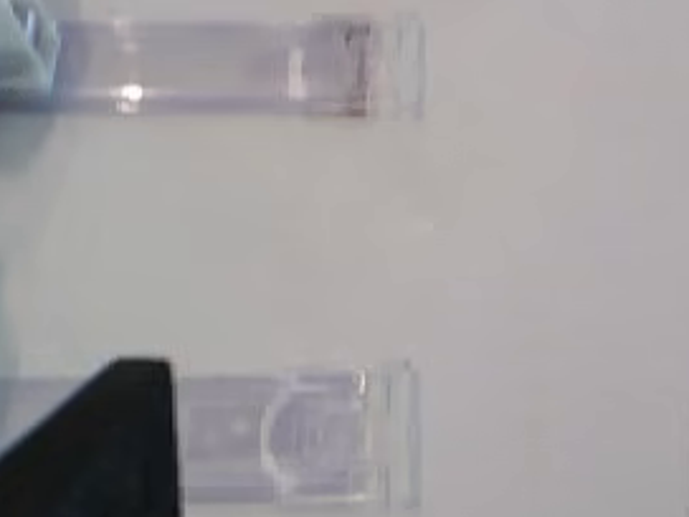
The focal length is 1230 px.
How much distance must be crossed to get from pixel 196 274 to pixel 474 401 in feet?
0.30

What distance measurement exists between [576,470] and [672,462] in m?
0.03

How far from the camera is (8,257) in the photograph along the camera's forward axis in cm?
37.7

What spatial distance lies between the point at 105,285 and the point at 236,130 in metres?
0.07

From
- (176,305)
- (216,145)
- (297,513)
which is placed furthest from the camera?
(216,145)

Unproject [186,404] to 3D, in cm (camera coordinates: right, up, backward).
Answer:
(-4.3, -4.0, -35.0)

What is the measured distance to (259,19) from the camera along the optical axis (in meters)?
0.42

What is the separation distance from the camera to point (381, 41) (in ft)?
1.35

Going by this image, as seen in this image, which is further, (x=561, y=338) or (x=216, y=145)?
(x=216, y=145)

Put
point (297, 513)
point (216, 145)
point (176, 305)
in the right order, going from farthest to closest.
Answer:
1. point (216, 145)
2. point (176, 305)
3. point (297, 513)

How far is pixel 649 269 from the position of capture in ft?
1.19

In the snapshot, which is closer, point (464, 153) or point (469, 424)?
point (469, 424)

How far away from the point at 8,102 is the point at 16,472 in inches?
12.83

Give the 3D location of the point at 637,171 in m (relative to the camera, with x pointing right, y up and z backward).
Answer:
(0.092, 0.027, -0.381)

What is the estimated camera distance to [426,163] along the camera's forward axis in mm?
386

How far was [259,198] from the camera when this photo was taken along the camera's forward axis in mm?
382

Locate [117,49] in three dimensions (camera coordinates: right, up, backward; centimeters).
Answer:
(-7.5, 6.9, -41.3)

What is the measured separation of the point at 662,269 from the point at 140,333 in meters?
0.15

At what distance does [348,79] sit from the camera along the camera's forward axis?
40.3cm

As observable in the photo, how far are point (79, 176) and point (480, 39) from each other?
13.7cm

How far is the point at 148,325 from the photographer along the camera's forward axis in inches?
14.28

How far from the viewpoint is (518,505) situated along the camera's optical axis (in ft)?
1.08
